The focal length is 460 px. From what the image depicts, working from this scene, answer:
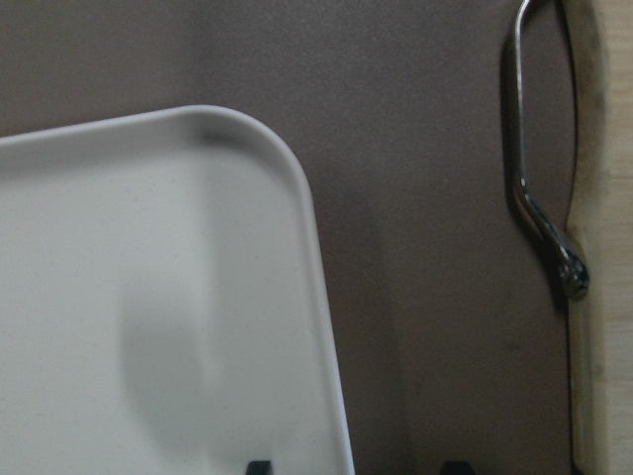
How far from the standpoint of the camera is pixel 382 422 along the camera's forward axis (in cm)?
14.8

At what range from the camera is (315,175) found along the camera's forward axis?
14.9cm

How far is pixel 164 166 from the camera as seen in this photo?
0.150 meters

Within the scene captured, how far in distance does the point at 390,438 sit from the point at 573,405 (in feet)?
0.192

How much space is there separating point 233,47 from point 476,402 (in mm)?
139

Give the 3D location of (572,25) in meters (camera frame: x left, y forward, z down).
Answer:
(-0.080, 0.142, -0.066)

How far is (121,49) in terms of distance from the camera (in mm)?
151

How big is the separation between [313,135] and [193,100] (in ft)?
0.135

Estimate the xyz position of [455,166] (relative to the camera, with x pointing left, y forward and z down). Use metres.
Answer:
(-0.044, 0.147, -0.022)

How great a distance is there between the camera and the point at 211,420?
14.9 centimetres

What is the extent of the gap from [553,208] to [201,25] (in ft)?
0.421

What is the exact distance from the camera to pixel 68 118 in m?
0.152

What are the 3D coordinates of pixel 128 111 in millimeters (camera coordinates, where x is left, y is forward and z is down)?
(63, 151, -41)

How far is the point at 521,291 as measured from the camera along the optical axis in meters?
0.146

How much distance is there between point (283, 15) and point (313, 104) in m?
0.031

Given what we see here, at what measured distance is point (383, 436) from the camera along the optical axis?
0.485ft

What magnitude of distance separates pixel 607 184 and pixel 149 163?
5.54 inches

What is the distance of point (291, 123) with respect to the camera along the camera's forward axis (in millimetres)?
149
